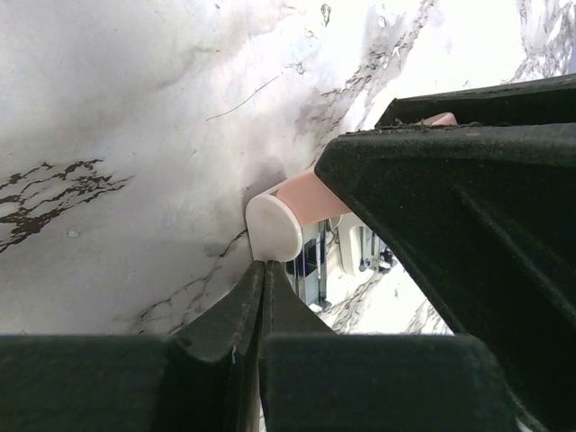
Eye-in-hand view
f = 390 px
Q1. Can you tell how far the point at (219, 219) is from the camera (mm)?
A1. 139

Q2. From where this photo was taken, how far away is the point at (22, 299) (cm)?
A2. 9.9

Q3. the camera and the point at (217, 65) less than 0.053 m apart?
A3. No

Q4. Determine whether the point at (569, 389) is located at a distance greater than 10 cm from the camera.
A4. No

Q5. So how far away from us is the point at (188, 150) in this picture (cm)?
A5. 12.4

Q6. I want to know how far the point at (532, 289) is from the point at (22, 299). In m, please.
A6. 0.119

